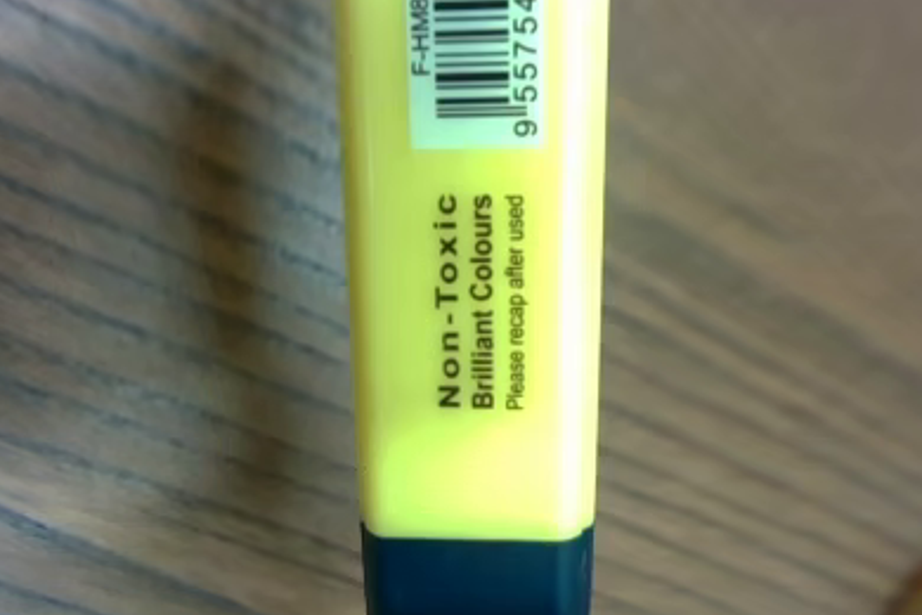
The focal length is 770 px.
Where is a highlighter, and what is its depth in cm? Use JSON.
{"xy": [471, 57], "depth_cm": 6.5}
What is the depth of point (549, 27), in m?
0.065
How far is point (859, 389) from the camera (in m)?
0.213
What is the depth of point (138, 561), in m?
0.127
